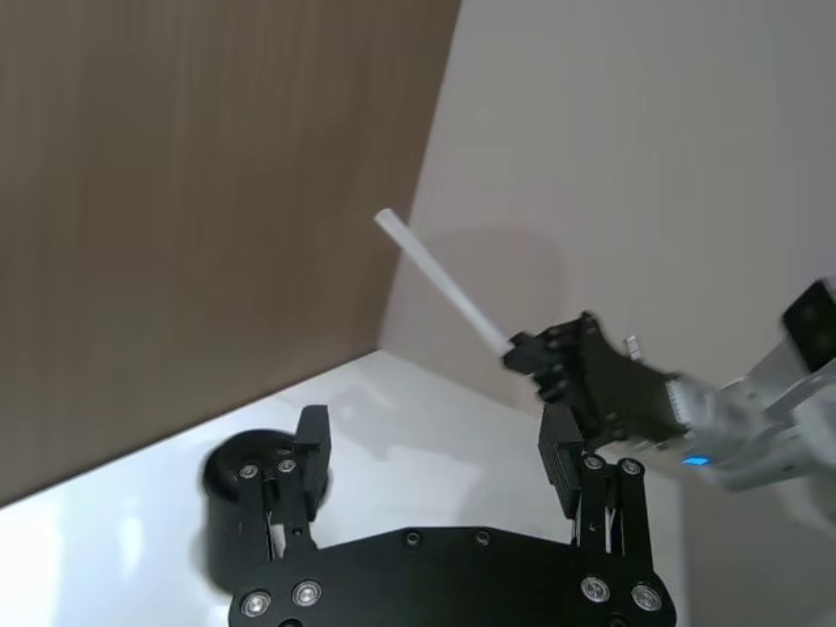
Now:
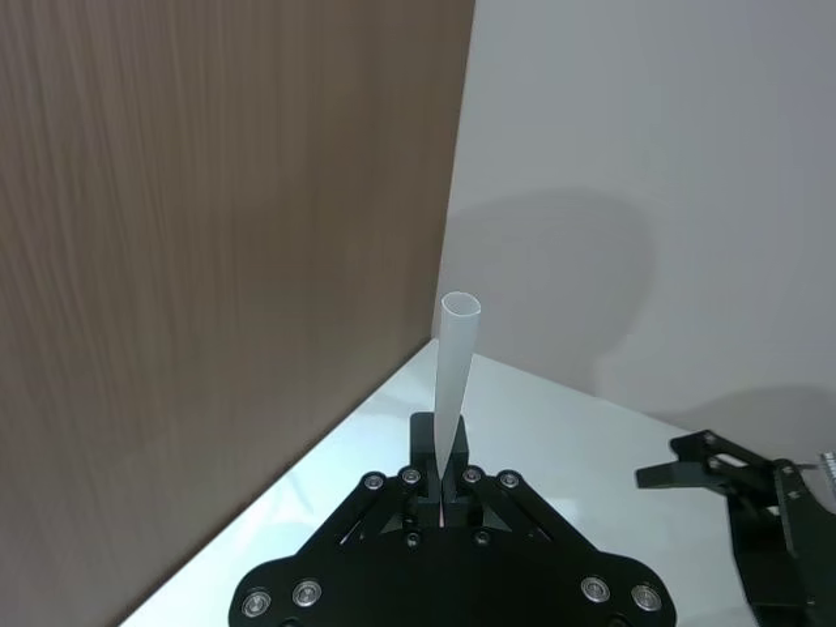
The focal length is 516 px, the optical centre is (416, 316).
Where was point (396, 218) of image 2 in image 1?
[361, 223]
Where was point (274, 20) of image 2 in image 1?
[295, 39]
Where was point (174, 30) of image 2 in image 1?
[231, 22]
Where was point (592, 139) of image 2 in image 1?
[522, 187]
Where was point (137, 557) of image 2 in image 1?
[104, 424]
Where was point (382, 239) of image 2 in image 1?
[347, 236]
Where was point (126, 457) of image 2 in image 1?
[121, 323]
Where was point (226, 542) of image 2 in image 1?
[176, 446]
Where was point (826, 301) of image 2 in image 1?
[691, 328]
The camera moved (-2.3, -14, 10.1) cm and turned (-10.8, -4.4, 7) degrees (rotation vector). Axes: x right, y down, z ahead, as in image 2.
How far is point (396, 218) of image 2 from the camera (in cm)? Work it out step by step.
In image 1: (361, 223)
Lens distortion: small
Corrected for the turn = (361, 223) rotated by (10.8, 4.4, -7) degrees = (381, 124)
Disparity in y = 124 - 218 = -94 px
Pixels from centre = 124 - 316 = -192 px
Depth = (focal length * move down - pixels from centre * move ahead) / disparity = (516 * (-14) - (-192) * 10.1) / (-94) = (-7224 - (-1939.2)) / (-94) = -5284.8 / (-94) = 56.2 cm
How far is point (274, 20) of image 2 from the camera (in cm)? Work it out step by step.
In image 1: (295, 39)
Lens distortion: small
Corrected for the turn = (295, 39) rotated by (10.8, 4.4, -7) degrees = (281, -78)
Disparity in y = -78 - 20 = -98 px
Pixels from centre = -78 - 316 = -394 px
Depth = (focal length * move down - pixels from centre * move ahead) / disparity = (516 * (-14) - (-394) * 10.1) / (-98) = (-7224 - (-3979.4)) / (-98) = -3244.6 / (-98) = 33.1 cm
